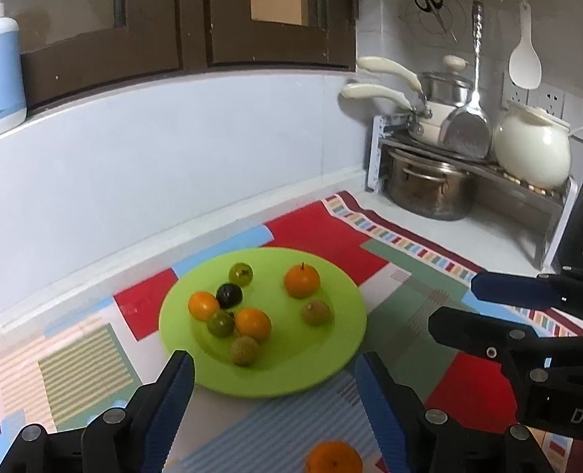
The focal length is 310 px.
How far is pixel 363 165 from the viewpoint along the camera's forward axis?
2.124 feet

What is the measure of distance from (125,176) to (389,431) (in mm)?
352

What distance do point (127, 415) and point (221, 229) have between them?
37.0 cm

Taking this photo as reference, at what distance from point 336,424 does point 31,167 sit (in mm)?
387

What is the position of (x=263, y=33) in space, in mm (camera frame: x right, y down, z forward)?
(-41, -341, 429)

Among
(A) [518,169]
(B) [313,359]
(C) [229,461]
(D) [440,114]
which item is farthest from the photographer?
(D) [440,114]

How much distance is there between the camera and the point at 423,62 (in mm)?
563

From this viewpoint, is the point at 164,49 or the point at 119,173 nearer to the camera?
the point at 119,173

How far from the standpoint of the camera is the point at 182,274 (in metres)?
0.37

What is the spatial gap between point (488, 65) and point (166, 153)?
0.67m

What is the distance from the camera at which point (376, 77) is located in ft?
1.90

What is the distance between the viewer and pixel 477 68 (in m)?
0.42

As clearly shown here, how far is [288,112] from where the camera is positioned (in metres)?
0.45

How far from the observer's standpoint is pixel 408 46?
0.56 meters

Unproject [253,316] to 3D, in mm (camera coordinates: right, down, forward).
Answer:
(-36, 77, 287)

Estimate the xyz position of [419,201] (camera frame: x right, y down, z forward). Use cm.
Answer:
(24.2, -7.2, 54.7)

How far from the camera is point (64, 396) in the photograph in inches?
8.49

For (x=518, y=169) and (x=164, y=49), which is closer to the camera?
(x=164, y=49)

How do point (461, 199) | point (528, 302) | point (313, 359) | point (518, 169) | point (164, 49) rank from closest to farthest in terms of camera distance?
point (528, 302) < point (313, 359) < point (164, 49) < point (518, 169) < point (461, 199)

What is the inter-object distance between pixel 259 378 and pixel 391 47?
66.8 cm

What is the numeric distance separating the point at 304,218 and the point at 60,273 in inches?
14.64

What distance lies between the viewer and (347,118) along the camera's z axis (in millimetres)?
551

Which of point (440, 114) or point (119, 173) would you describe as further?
point (440, 114)
